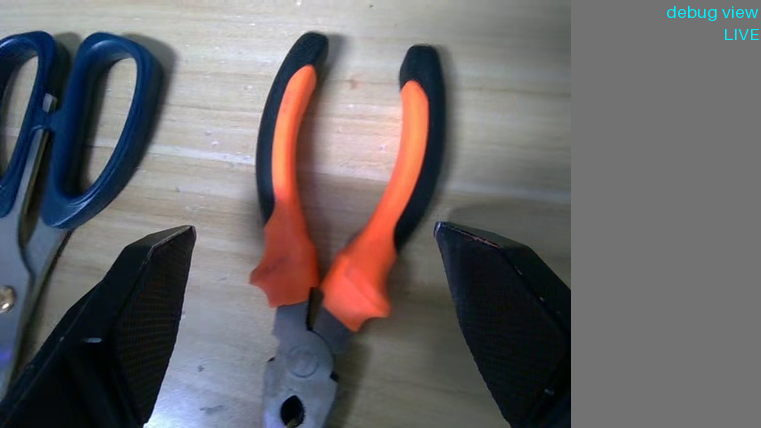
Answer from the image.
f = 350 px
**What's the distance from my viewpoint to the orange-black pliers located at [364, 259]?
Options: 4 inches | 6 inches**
4 inches

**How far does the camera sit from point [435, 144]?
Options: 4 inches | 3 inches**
4 inches

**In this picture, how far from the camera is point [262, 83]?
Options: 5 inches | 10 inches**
5 inches

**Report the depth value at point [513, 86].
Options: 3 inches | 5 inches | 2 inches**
5 inches

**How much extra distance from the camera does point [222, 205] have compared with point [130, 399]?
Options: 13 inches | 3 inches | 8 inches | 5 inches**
3 inches

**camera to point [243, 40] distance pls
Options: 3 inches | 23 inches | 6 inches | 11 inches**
6 inches

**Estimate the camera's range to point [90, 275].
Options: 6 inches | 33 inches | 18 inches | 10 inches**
6 inches

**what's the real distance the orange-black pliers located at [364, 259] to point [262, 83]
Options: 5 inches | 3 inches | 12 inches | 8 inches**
3 inches

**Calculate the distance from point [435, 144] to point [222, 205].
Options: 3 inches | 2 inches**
3 inches

